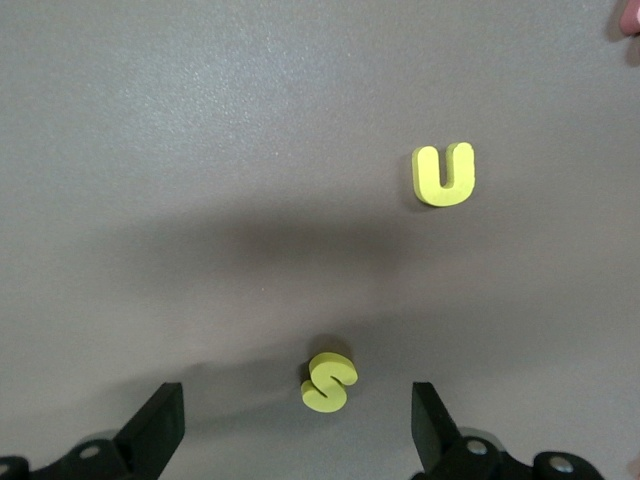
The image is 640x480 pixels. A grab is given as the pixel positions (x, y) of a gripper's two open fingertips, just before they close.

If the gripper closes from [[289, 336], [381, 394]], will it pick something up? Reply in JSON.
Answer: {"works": true}

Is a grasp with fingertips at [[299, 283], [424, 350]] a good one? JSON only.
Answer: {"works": false, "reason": "misses"}

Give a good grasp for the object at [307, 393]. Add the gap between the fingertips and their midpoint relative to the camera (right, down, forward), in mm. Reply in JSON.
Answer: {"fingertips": [[263, 345], [390, 404]], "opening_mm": 64, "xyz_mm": [3, 58, 169]}

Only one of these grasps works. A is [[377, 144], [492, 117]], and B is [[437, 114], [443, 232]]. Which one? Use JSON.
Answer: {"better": "B", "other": "slips"}

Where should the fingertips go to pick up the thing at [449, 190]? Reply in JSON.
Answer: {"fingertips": [[386, 185], [494, 166]]}

